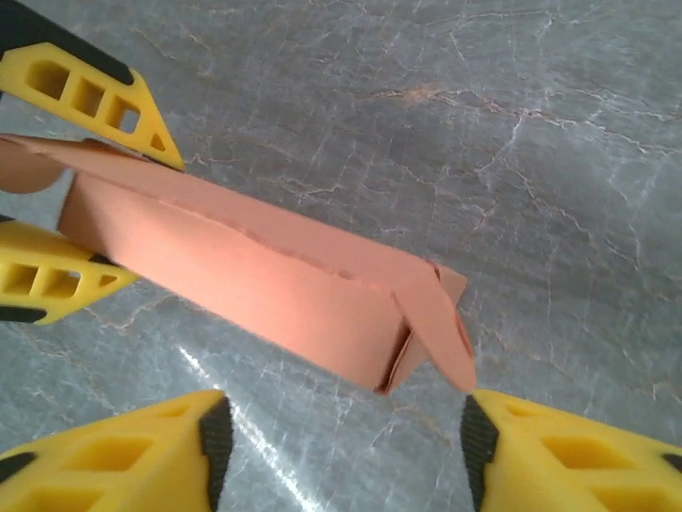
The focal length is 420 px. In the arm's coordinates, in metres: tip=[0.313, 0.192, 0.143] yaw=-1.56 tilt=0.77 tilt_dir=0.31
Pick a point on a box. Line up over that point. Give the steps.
Box: at (256, 267)
Spot straight below the gripper: (415, 388)
Gap right in the image ~ -0.037 m
Gap up in the image ~ 0.041 m
Image right, in the arm's axes = (cos(yaw), sin(yaw)) = (cos(-1.56), sin(-1.56)) = (0.011, -1.000)
Image up, in the arm's axes = (-sin(yaw), cos(yaw)) = (1.000, 0.011)
Move = gap right * image right + gap up * image up = -0.037 * (0.011, -1.000) + 0.041 * (1.000, 0.011) = (0.041, 0.037) m
Target = tip + move = (0.313, 0.192) + (0.041, 0.037) = (0.354, 0.229) m
Length of the move = sqrt(0.041**2 + 0.037**2) = 0.055 m
Already lined up (within 0.02 m)? 0.055 >= 0.02, so no
